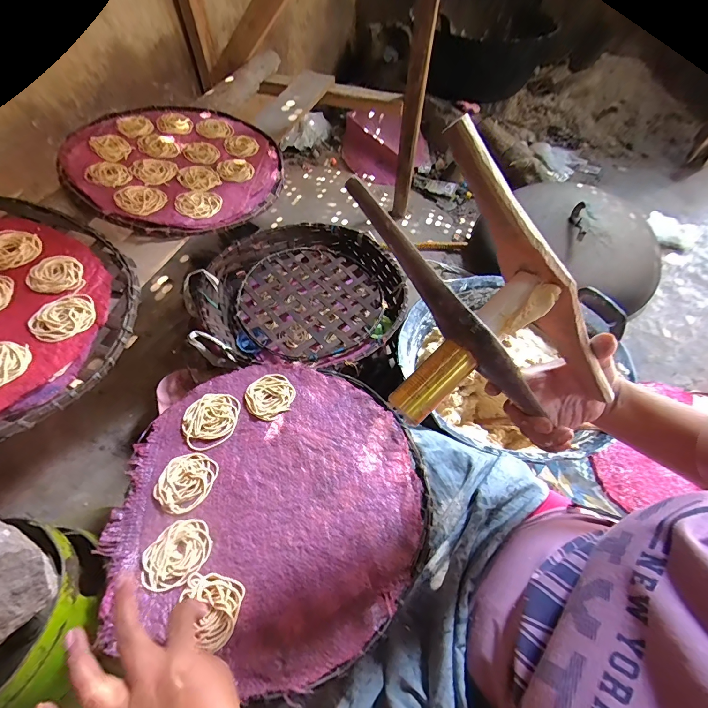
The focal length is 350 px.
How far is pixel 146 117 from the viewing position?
2.306 ft

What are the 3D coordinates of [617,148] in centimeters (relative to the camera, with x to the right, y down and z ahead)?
(99.9, -77.9, 131.0)

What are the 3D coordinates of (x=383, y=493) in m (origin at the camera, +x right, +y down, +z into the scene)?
(0.034, 0.164, 0.405)

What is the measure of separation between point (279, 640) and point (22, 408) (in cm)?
37.5

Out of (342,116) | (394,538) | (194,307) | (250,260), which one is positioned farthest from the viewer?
(342,116)

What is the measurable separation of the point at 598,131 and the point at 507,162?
44.2cm

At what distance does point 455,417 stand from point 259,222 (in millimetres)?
920

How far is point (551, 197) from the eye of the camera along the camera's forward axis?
0.957m

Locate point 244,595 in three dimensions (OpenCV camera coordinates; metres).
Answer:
(-0.113, 0.248, 0.356)

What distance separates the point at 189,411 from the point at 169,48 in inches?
40.37

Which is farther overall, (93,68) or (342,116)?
(342,116)

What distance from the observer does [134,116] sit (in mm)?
695

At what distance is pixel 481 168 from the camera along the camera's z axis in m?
0.252

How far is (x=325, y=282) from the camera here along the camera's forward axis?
865mm

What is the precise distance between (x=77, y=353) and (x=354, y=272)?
0.588 meters

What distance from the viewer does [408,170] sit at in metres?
1.028

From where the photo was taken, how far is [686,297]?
0.951 m

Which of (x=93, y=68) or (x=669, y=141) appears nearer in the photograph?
(x=93, y=68)

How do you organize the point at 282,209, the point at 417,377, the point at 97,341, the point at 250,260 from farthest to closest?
the point at 282,209 → the point at 250,260 → the point at 97,341 → the point at 417,377

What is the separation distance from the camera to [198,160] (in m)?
0.673

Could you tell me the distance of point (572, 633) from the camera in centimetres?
24.5

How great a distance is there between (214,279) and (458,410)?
0.606 metres

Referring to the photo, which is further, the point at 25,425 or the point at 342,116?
the point at 342,116
